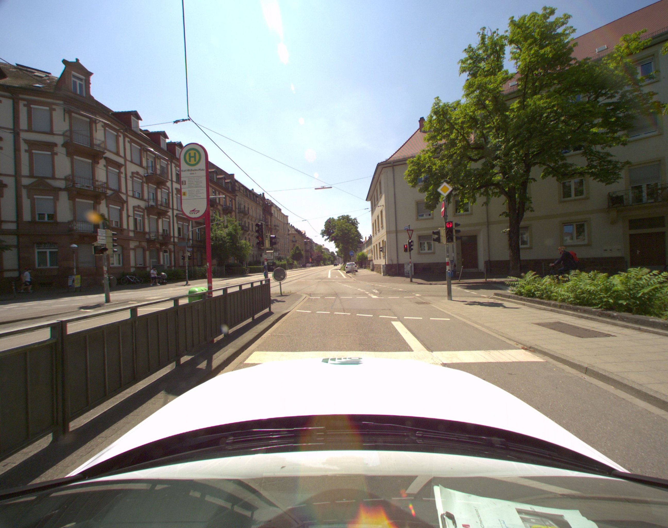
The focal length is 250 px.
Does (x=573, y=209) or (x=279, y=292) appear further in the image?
(x=573, y=209)

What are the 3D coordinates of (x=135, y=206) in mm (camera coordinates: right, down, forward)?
(-21701, -5949, 26678)

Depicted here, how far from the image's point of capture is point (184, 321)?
3.68m

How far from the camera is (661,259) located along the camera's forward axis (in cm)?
1456

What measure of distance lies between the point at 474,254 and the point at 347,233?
108 feet

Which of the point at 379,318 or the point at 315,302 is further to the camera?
the point at 315,302

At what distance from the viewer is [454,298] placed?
10.1 metres

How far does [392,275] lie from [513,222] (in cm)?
1001

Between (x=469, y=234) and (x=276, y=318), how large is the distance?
19.4 meters

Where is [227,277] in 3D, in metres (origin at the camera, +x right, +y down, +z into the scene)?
(-14.79, 2.00, 33.22)

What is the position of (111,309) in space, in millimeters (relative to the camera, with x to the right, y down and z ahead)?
(-2307, 475, 2544)

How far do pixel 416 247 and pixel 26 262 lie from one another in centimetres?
3183

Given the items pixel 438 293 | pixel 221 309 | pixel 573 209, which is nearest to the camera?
pixel 221 309

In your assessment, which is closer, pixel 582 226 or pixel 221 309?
pixel 221 309

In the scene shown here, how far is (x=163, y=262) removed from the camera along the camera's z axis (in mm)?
30370

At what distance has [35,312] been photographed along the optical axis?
367 inches

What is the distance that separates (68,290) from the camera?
20133mm

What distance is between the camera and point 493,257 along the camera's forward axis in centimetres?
1959

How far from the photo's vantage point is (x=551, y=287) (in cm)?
768

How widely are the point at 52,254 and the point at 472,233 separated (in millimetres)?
34981

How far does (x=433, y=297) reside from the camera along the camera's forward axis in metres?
10.5

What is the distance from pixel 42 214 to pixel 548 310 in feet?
109

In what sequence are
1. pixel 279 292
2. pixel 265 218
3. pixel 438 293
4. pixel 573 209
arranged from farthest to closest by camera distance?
pixel 265 218 → pixel 573 209 → pixel 279 292 → pixel 438 293
